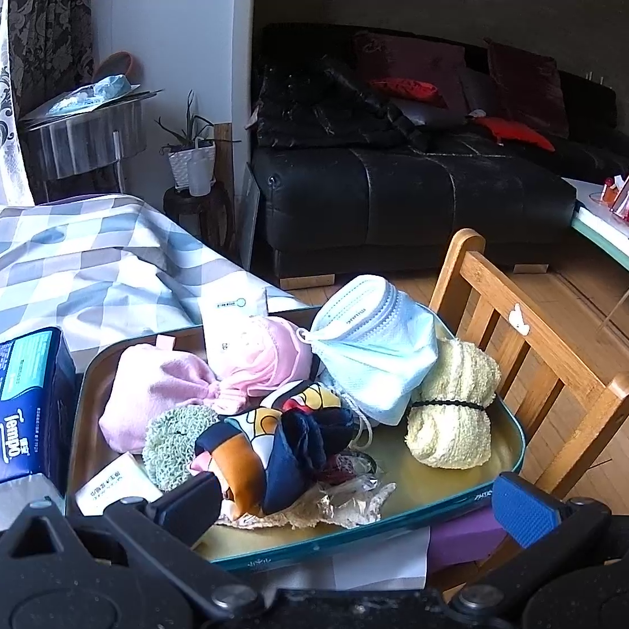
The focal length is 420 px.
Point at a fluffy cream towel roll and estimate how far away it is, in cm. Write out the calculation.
Location: (449, 424)
Endpoints: (445, 467), (461, 341)
Size in pixels = sqrt((461 - 445)**2 + (467 - 341)**2) = 127 px
Real size ~ 8.2 cm
Distance from the camera = focal length * real size / size in pixels = 420 * 8.2 / 127 = 27.1 cm
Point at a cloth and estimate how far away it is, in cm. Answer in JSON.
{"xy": [103, 269], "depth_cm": 46.6}
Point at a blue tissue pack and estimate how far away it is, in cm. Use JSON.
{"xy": [9, 447], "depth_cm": 19.5}
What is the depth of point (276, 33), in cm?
163.9
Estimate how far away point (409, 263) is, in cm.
122.6
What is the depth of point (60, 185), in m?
0.809
